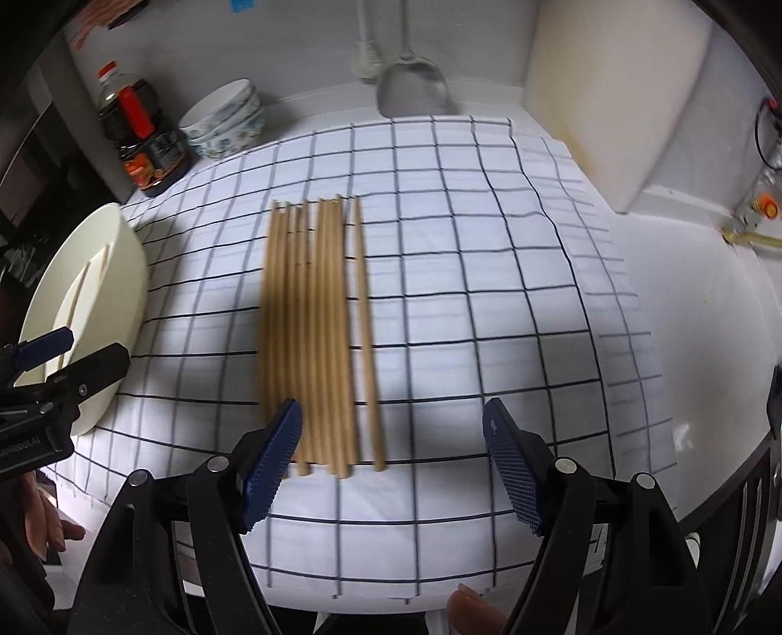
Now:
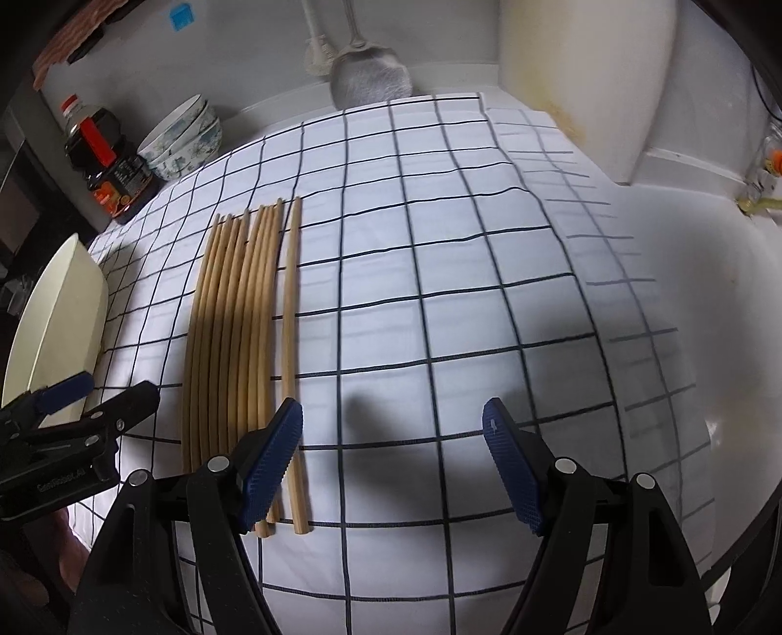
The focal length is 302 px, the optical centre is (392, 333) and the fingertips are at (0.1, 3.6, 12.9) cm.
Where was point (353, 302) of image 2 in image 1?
[416, 292]
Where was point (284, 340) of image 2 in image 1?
[360, 317]
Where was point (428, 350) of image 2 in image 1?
[474, 332]
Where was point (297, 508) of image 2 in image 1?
[375, 450]
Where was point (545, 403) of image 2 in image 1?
[553, 375]
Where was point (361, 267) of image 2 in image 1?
[420, 265]
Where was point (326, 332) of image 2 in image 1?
[394, 313]
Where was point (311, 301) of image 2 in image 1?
[380, 287]
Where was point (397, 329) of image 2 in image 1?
[450, 315]
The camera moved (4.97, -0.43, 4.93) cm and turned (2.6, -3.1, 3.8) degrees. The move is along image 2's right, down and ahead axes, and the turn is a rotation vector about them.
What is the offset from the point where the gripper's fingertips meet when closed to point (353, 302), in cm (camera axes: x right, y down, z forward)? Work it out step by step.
In image 1: (416, 292)
Lens distortion: small
Corrected for the turn = (416, 292) rotated by (-2.6, 3.1, -3.8) degrees = (430, 304)
Disparity in x = 430 - 353 = 77 px
Pixels from centre = 430 - 392 = 38 px
Depth = (focal length * move right - pixels from centre * move ahead) / disparity = (302 * 4.97 - 38 * 4.93) / 77 = (1500.94 - 187.34) / 77 = 1313.6 / 77 = 17.1 cm
Right of the camera = (x - centre x) * depth / focal length = (353 - 392) * 17.1 / 302 = -2.2 cm
Down from the camera = (y - centre y) * depth / focal length = (302 - 333) * 17.1 / 302 = -1.8 cm
From the fingertips = (right, down, depth) - fingertips = (-2.2, -1.8, 17.1) - (0.1, 3.6, 12.9) = (-2.3, -5.4, 4.2) cm
If I closed now, would that point be between the fingertips? no
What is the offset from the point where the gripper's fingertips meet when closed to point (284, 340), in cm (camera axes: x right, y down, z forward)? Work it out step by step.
In image 1: (360, 317)
Lens distortion: small
Corrected for the turn = (360, 317) rotated by (-2.6, 3.1, -3.8) degrees = (376, 332)
Disparity in x = 376 - 284 = 92 px
Pixels from centre = 376 - 392 = -16 px
Depth = (focal length * move right - pixels from centre * move ahead) / disparity = (302 * 4.97 - (-16) * 4.93) / 92 = (1500.94 - (-78.88)) / 92 = 1579.82 / 92 = 17.2 cm
Right of the camera ≈ -6.5 cm
Down from the camera ≈ 0.4 cm
From the fingertips = (right, down, depth) - fingertips = (-6.5, 0.4, 17.2) - (0.1, 3.6, 12.9) = (-6.6, -3.2, 4.3) cm
If I closed now, would that point be between the fingertips? no
